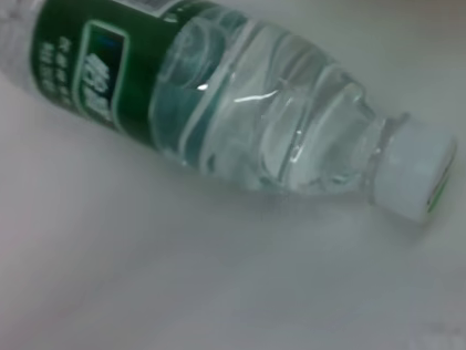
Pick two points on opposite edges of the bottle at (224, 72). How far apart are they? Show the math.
True size ≈ 5.6 cm
Edge pixels: (189, 167), (246, 17)
Size in the image = √((246 - 189)² + (167 - 17)²) = 160 px
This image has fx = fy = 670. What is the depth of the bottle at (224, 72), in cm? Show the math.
Distance from the camera = focal length × true size / size in the image = 670 × 5.6 / 160 = 23.4 cm
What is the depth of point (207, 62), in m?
0.224
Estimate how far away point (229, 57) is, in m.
0.225
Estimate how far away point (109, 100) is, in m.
0.233
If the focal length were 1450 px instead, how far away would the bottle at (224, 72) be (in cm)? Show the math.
Distance from the camera = focal length × true size / size in the image = 1450 × 5.6 / 160 = 50.7 cm
